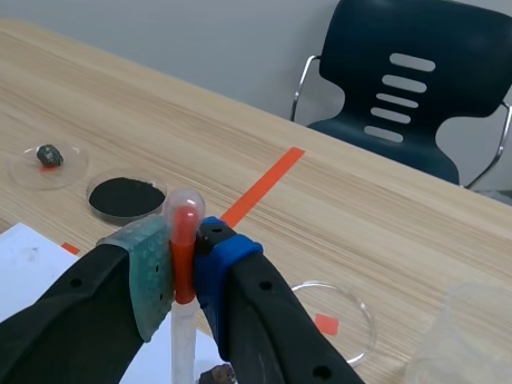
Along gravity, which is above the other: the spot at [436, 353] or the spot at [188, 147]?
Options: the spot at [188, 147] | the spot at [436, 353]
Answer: the spot at [436, 353]
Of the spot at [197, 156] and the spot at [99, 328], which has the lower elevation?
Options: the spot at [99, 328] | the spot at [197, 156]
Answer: the spot at [197, 156]
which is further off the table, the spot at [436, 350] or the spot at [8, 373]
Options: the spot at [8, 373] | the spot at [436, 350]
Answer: the spot at [8, 373]
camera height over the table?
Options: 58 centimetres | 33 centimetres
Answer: 33 centimetres
